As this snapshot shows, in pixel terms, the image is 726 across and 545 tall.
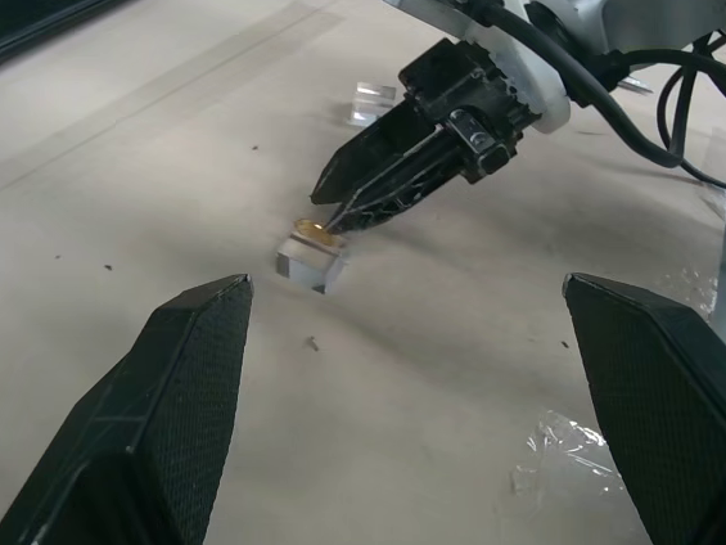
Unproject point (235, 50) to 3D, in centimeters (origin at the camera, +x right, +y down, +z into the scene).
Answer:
(-10.5, -18.3, 41.1)

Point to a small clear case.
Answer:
(309, 259)

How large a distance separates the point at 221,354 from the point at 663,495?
6.8 centimetres

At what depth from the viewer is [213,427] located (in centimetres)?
7.8

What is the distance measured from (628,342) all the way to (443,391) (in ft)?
0.54

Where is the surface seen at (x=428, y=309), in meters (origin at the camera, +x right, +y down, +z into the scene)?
(0.034, 0.019, 0.265)

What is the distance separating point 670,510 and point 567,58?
0.527 feet

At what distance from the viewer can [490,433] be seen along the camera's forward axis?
0.747 feet

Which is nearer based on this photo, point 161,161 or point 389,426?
point 389,426

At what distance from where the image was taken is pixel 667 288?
0.960 feet

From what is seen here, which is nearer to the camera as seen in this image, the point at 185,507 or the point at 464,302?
the point at 185,507

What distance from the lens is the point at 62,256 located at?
0.869 feet

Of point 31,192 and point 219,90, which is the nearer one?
point 31,192

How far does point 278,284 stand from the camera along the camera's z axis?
26.6cm

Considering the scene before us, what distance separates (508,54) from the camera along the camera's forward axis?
0.664 ft

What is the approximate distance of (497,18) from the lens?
17.5 centimetres

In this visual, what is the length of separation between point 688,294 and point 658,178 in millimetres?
107

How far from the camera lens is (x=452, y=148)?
219mm
